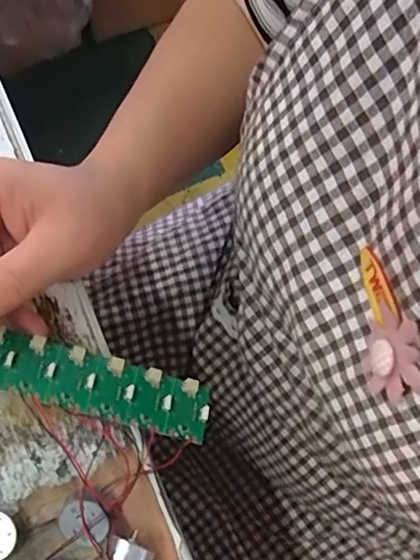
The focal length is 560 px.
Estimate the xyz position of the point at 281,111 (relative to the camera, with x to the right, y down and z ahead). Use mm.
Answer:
(33, -80, 281)

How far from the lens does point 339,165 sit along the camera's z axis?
25.8 cm

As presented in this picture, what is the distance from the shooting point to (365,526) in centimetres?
39.2

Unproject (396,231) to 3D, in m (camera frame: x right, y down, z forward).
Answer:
(0.072, -0.018, 0.227)

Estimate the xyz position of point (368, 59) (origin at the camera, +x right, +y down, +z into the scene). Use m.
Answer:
(0.063, -0.088, 0.241)

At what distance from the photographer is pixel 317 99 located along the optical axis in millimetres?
261

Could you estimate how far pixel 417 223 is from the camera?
0.21 metres

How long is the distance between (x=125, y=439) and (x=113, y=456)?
1.1 centimetres

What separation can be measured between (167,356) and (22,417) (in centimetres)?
18.6

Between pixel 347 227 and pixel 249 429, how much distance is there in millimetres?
220

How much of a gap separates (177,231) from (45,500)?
0.26m

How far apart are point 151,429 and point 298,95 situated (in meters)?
0.17

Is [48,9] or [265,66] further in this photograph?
[48,9]

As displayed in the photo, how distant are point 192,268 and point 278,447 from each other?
0.15 meters

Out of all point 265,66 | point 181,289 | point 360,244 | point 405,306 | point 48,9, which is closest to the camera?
point 405,306

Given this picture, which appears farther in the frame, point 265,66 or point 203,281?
point 203,281

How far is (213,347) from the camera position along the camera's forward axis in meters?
0.43

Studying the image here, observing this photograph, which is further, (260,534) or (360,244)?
(260,534)

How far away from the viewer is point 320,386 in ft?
0.91

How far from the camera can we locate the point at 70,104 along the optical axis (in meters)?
1.28

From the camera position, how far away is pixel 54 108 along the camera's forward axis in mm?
1243

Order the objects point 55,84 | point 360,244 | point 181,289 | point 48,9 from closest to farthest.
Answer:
point 360,244
point 181,289
point 48,9
point 55,84

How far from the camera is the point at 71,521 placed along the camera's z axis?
0.826 feet
